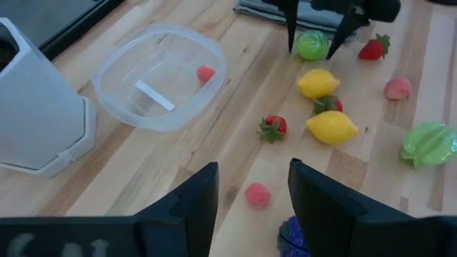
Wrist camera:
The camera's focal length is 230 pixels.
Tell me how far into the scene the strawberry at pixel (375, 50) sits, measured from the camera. 37 cm from the camera.
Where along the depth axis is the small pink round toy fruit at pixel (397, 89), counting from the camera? Its depth is about 33 cm.
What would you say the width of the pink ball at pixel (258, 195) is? About 3 cm.
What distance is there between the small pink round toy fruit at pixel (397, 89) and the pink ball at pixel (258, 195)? Best guess: 26 cm.
